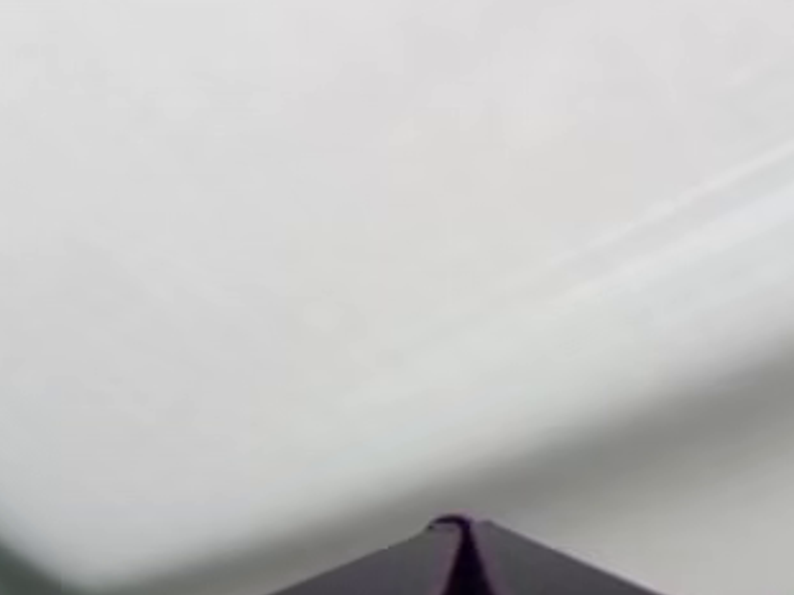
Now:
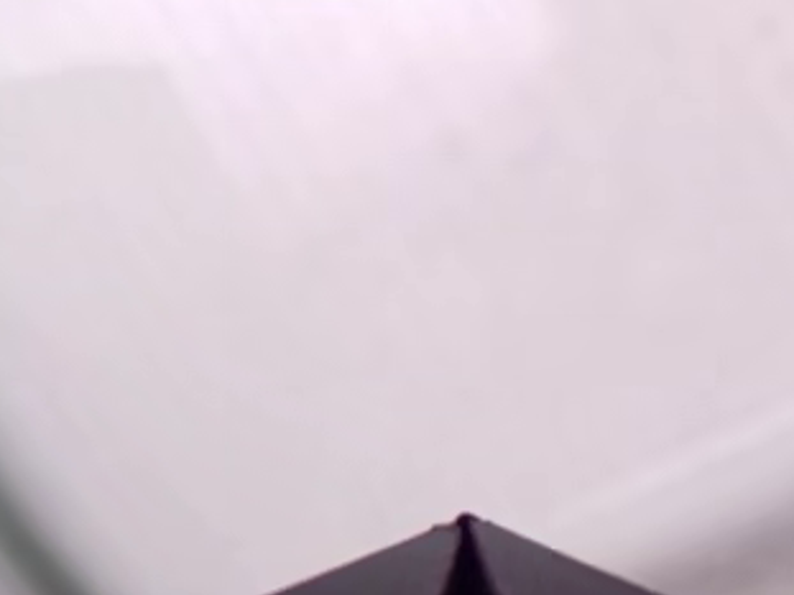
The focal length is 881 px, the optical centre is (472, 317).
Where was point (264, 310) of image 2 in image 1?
[14, 140]
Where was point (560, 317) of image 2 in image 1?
[464, 101]
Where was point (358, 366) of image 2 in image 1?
[163, 200]
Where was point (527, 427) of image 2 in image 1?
[427, 263]
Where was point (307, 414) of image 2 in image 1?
[108, 273]
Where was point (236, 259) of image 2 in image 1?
out of view
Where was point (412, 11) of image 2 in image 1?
out of view
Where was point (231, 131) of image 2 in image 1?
out of view
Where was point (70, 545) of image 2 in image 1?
out of view
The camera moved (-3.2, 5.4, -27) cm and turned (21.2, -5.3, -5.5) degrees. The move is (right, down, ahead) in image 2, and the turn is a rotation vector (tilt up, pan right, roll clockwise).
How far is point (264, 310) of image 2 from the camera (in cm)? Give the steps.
Same point in image 1: (14, 140)
Lens distortion: too large to triangulate
Estimated depth ≈ 73.0 cm
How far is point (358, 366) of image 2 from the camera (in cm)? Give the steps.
Same point in image 1: (163, 200)
Lens distortion: too large to triangulate
Estimated depth ≈ 73.4 cm
